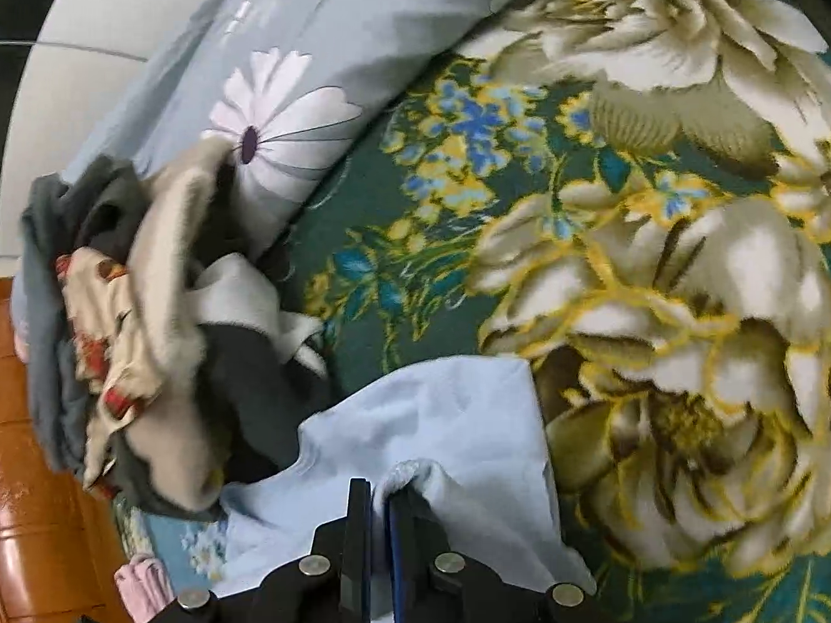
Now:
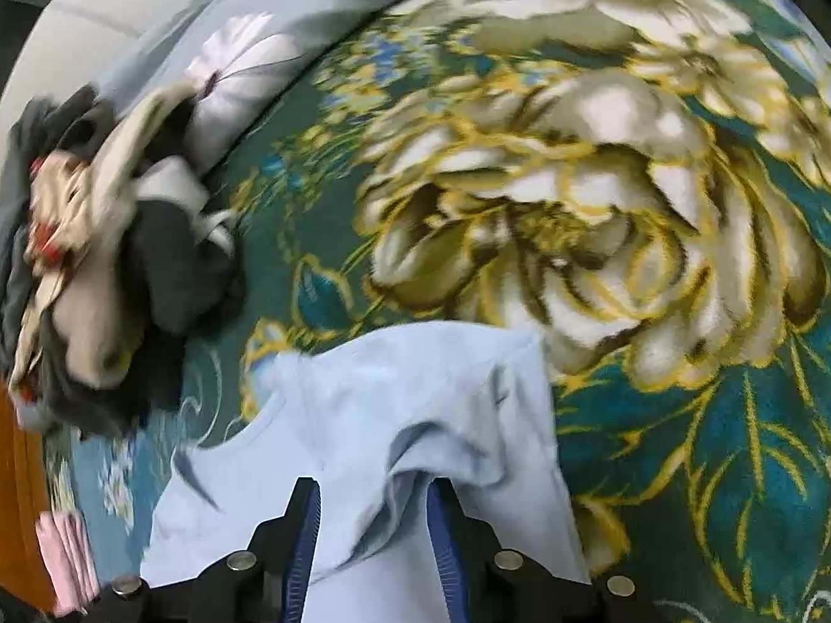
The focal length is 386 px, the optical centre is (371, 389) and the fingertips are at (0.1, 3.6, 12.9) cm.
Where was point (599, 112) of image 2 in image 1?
[747, 270]
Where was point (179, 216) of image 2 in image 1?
[258, 338]
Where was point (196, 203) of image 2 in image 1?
[273, 320]
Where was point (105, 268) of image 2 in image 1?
[184, 405]
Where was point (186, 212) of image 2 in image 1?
[265, 335]
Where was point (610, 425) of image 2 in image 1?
[703, 599]
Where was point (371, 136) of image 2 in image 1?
[484, 255]
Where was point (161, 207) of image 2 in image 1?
[234, 332]
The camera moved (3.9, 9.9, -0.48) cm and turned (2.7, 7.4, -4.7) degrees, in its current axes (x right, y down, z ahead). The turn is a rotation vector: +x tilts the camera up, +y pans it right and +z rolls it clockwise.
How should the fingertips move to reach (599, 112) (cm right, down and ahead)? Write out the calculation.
In image 1: (747, 270)
Lens distortion: too large to triangulate
Estimated depth ≈ 12.2 cm
Right of the camera ≈ 10.8 cm
Down from the camera ≈ -13.1 cm
Offset = (right, down, depth) − fingertips = (10.8, -13.1, 12.2) − (0.1, 3.6, 12.9) = (10.7, -16.7, -0.7) cm
Would closing now pinch that exact spot? no
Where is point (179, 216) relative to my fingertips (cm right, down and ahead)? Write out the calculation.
In image 1: (258, 338)
Lens distortion: too large to triangulate
Estimated depth ≈ 23.0 cm
Right of the camera ≈ -13.6 cm
Down from the camera ≈ -12.4 cm
Offset = (right, down, depth) − fingertips = (-13.6, -12.4, 23.0) − (0.1, 3.6, 12.9) = (-13.7, -16.0, 10.1) cm
Would closing now pinch that exact spot? no
